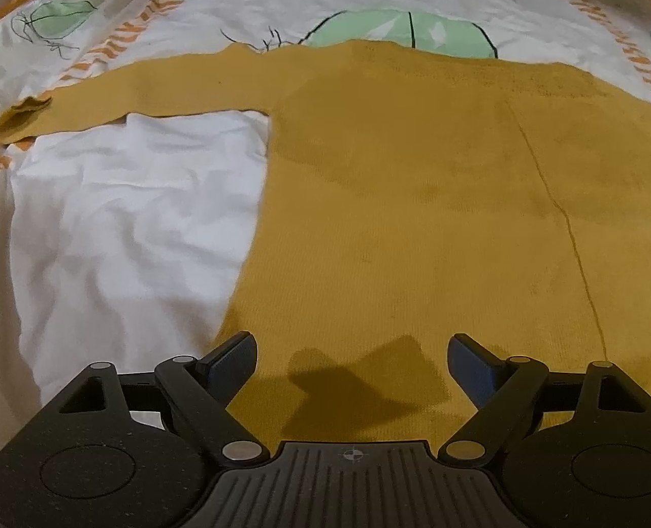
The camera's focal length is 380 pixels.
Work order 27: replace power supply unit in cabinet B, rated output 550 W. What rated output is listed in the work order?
550 W
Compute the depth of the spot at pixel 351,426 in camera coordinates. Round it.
6 inches
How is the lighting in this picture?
The lighting is rather dim, with soft shadows.
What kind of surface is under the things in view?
White fabric with a green and orange print
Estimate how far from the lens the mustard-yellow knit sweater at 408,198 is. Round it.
8 inches
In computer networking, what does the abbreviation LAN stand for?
Local area network
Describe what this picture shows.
A mustard-yellow long-sleeved knit top is spread out on white printed fabric, with the black jaws of a gripper in front of it.
